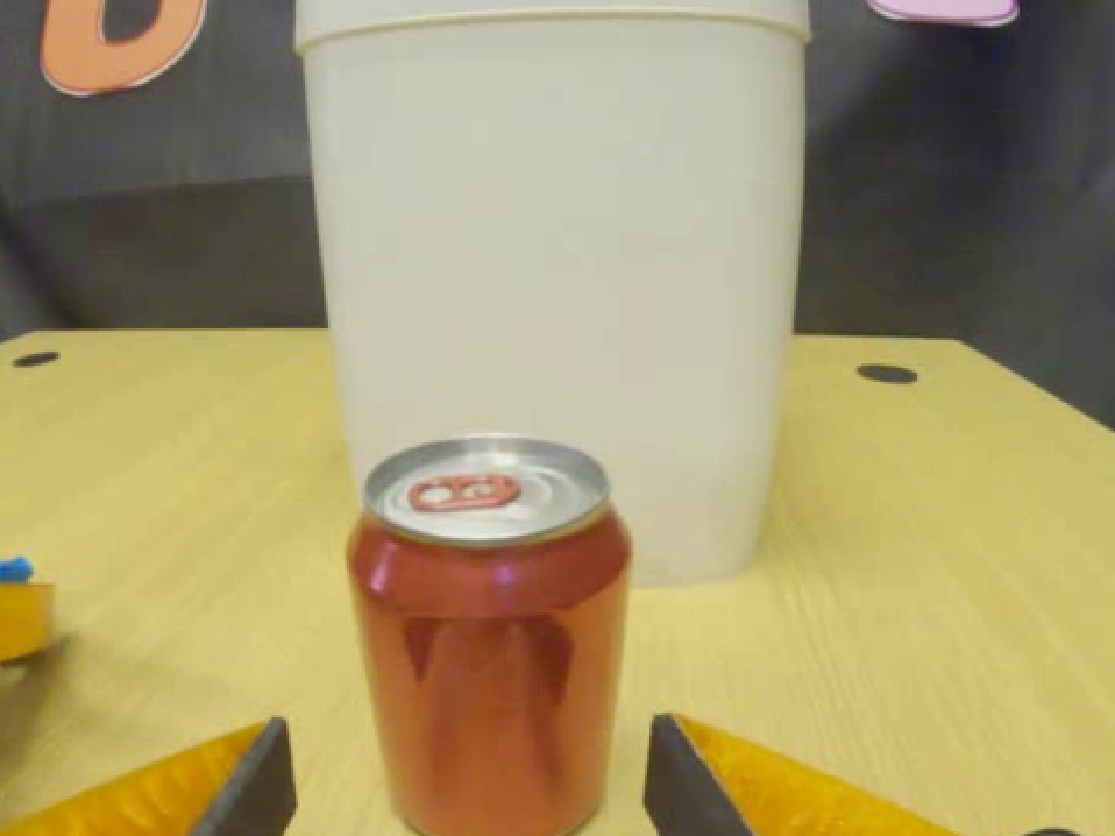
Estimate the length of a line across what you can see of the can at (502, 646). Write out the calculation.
Actual span ≈ 6.0 cm
Edge pixels: (361, 646), (622, 646)
Span in pixels = 622 − 361 = 261 px
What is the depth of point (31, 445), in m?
0.489
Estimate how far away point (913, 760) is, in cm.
18.9
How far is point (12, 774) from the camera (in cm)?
18.7
